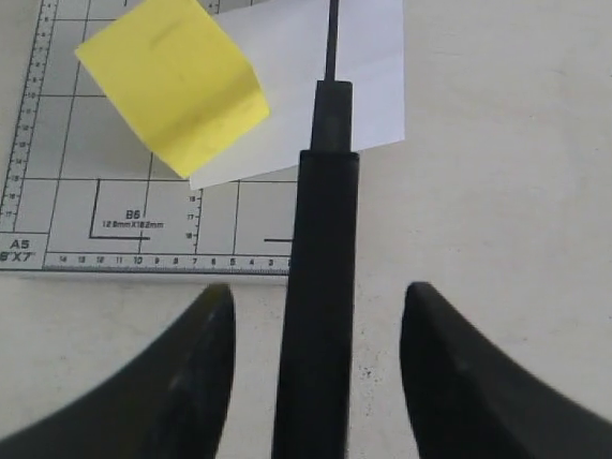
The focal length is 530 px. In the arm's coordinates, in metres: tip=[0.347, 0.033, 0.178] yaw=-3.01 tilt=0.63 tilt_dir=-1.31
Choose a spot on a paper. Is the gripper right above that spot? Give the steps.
Paper: at (175, 75)
Going straight down, the gripper lands at: (319, 320)
Gap right in the image: about -0.075 m
Gap up in the image: about 0.108 m
Image right, in the arm's axes = (cos(yaw), sin(yaw)) = (cos(-3.01), sin(-3.01)) = (-0.991, -0.131)
Image up, in the arm's axes = (-sin(yaw), cos(yaw)) = (0.131, -0.991)
Move = gap right * image right + gap up * image up = -0.075 * (-0.991, -0.131) + 0.108 * (0.131, -0.991) = (0.088, -0.097) m
New position = tip + move = (0.347, 0.033) + (0.088, -0.097) = (0.435, -0.064) m
Length of the move = sqrt(0.088^2 + (-0.097)^2) = 0.131 m
Lined up (within 0.02 m)? 0.131 >= 0.02, so no
